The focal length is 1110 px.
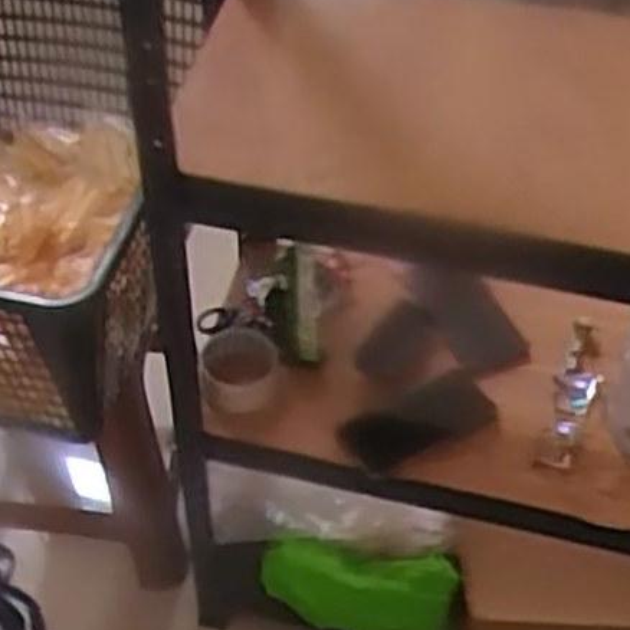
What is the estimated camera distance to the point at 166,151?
0.893 metres

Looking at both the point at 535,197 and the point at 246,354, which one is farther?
the point at 246,354

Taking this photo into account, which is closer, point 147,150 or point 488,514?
point 147,150

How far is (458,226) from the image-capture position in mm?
894

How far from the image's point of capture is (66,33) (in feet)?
4.401

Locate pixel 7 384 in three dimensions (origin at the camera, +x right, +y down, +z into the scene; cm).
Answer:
(-30.5, 6.9, 108.2)

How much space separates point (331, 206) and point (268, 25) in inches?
9.08

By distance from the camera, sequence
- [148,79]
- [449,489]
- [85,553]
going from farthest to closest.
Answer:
[85,553], [449,489], [148,79]

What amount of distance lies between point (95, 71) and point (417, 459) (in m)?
0.625

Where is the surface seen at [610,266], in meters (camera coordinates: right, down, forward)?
(0.224, -0.035, 0.874)

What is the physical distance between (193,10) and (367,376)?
18.65 inches

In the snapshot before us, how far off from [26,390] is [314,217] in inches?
14.71

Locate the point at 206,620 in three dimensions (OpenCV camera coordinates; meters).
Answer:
(-0.150, 0.423, 1.504)

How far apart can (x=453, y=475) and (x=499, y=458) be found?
0.184 ft

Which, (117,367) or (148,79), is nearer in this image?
(148,79)

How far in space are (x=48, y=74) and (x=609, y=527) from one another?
2.777 feet

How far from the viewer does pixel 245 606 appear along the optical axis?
58.49 inches

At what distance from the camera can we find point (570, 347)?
124.0 centimetres

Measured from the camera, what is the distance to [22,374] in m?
1.063

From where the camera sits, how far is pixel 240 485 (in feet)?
4.774

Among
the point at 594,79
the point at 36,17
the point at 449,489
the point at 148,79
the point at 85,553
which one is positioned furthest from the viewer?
the point at 85,553

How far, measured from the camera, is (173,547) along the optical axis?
5.039 feet

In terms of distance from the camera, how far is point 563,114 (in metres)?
0.942
